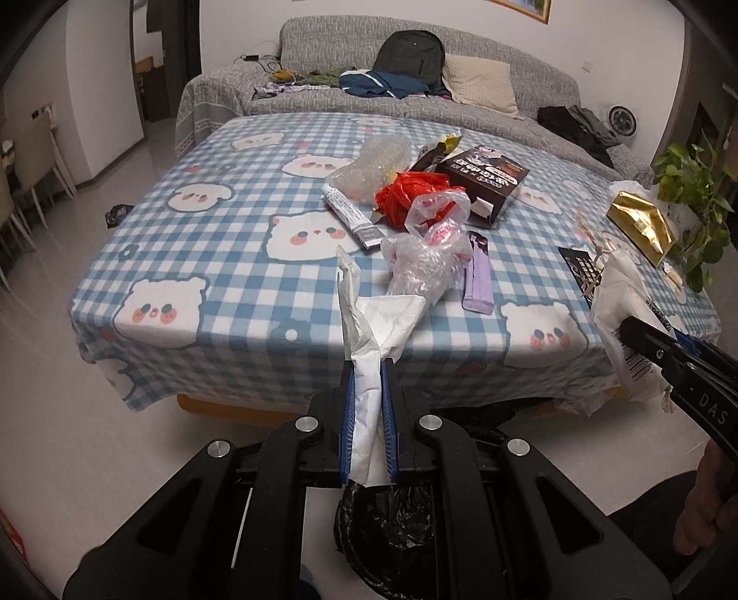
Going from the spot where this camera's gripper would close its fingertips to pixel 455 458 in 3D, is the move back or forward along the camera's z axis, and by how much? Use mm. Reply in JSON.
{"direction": "back", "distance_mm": 71}

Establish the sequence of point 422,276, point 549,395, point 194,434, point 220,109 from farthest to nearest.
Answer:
point 220,109, point 194,434, point 549,395, point 422,276

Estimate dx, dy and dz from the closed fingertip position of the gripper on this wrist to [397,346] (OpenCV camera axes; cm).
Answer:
(1.6, -1.3, 1.3)

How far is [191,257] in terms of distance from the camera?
0.769 ft

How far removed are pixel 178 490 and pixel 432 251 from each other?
18.1 centimetres

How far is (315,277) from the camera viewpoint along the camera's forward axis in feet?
0.753

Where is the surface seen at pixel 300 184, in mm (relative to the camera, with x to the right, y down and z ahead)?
(-81, -147, 324)

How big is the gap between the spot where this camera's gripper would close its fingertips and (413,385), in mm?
126

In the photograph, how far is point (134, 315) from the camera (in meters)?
0.188

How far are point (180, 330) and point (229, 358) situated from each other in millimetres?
47

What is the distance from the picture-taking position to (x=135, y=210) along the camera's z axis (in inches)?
11.27

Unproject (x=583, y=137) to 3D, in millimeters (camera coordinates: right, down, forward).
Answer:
(1263, -966, 1069)

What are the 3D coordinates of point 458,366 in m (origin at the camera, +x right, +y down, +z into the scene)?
(0.072, 0.050, 0.213)

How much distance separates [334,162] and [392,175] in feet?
0.399

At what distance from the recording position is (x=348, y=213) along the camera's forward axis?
26.7 cm

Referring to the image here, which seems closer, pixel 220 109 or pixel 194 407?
pixel 194 407

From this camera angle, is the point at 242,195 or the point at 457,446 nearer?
the point at 457,446

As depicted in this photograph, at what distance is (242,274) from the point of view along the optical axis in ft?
0.740

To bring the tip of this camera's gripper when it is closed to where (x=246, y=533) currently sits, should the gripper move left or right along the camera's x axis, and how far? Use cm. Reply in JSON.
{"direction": "left", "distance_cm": 2.3}

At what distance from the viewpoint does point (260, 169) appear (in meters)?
0.350

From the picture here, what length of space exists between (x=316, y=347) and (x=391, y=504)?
1.527ft

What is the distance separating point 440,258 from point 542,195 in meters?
0.362

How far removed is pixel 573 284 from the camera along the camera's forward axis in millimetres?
259

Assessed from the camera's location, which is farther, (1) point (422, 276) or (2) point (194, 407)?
(2) point (194, 407)

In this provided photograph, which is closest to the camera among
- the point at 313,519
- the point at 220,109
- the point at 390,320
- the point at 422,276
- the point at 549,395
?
the point at 390,320

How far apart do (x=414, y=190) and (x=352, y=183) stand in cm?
8.2

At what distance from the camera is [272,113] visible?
0.870 meters
